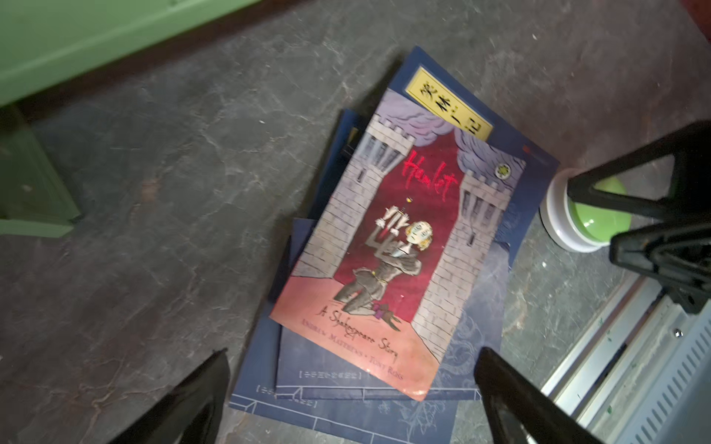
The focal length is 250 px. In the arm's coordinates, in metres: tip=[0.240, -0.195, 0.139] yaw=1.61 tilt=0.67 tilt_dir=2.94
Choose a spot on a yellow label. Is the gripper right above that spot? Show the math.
Yellow label: at (428, 91)
Where the gripper would land: (329, 315)
Offset right in the image ≈ 0.094 m
Offset up in the image ≈ 0.191 m
Image right, in the arm's axes = (cos(yaw), sin(yaw)) = (cos(1.61), sin(1.61)) = (-0.039, 0.999)
Image up, in the arm's axes = (-sin(yaw), cos(yaw)) = (-0.999, -0.039)
Move = offset right × image right + offset up × image up = 0.094 × (-0.039, 0.999) + 0.191 × (-0.999, -0.039) = (-0.194, 0.086) m
Target = tip + move = (0.240, -0.195) + (-0.194, 0.086) = (0.046, -0.109) m
Length of the move = √((-0.194)² + 0.086²) = 0.212 m
Lined up (within 0.02 m)? 0.212 ≥ 0.02, so no
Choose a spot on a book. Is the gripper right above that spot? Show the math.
Book: at (373, 298)
Where the gripper would land: (329, 315)
Offset right in the image ≈ 0.033 m
Offset up in the image ≈ 0.011 m
Image right, in the arm's axes = (cos(yaw), sin(yaw)) = (cos(1.61), sin(1.61)) = (-0.039, 0.999)
Image up, in the arm's axes = (-sin(yaw), cos(yaw)) = (-0.999, -0.039)
Move = offset right × image right + offset up × image up = 0.033 × (-0.039, 0.999) + 0.011 × (-0.999, -0.039) = (-0.012, 0.033) m
Target = tip + move = (0.240, -0.195) + (-0.012, 0.033) = (0.228, -0.162) m
Length of the move = √((-0.012)² + 0.033²) = 0.035 m
Lined up (within 0.02 m)? 0.035 ≥ 0.02, so no
